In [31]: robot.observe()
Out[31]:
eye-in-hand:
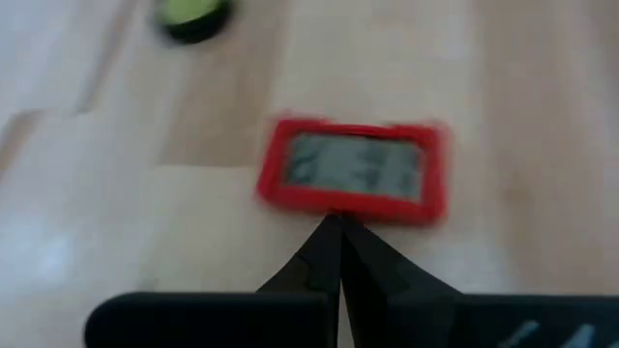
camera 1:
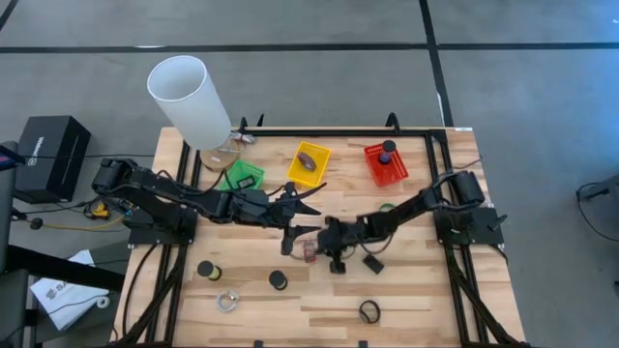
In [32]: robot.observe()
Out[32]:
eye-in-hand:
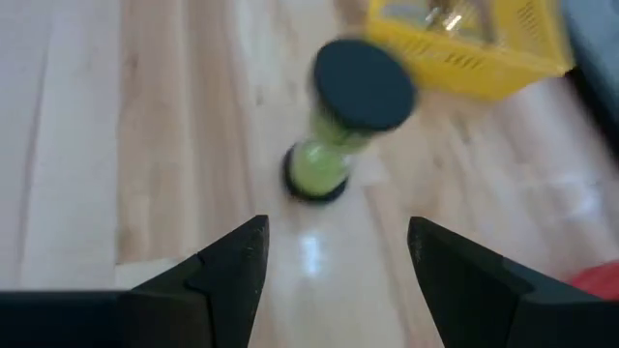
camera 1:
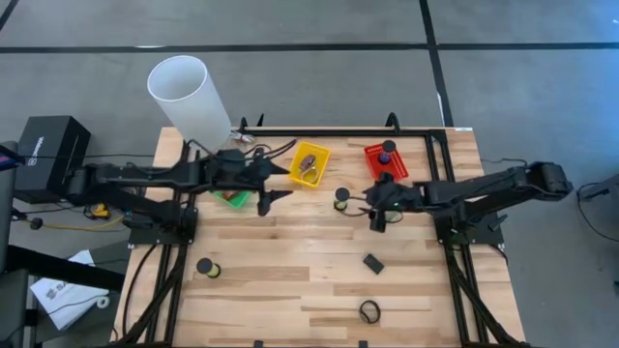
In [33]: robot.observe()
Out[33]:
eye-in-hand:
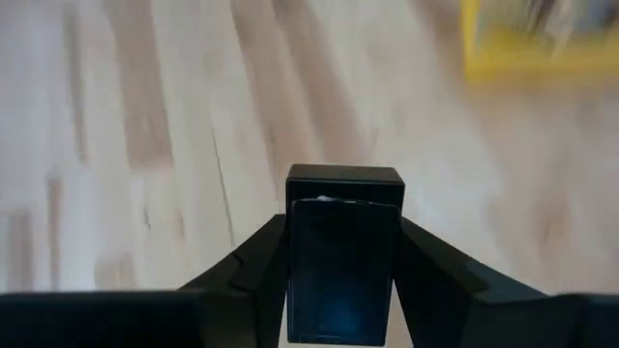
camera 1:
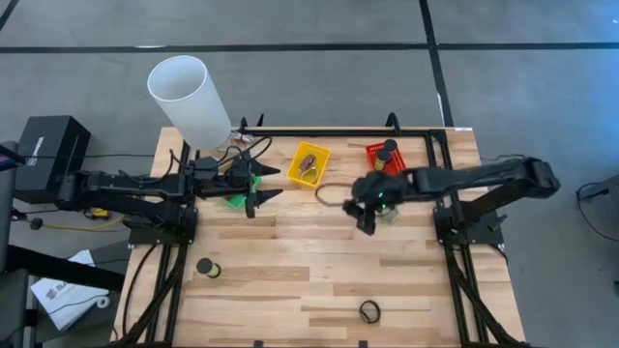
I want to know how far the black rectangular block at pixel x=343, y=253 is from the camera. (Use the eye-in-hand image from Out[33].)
92 millimetres
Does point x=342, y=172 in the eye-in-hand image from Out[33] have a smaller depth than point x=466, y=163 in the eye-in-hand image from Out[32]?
yep
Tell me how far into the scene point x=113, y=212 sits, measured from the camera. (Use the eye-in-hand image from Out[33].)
284 millimetres
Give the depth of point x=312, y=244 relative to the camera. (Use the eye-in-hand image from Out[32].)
198 millimetres
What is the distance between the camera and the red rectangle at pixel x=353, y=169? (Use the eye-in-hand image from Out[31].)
116 millimetres
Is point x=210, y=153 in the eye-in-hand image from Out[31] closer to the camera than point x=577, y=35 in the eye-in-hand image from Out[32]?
yep
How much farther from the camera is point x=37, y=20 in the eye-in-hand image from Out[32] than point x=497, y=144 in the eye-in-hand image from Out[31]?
101 millimetres
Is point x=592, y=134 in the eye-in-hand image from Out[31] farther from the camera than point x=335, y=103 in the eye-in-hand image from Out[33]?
nope
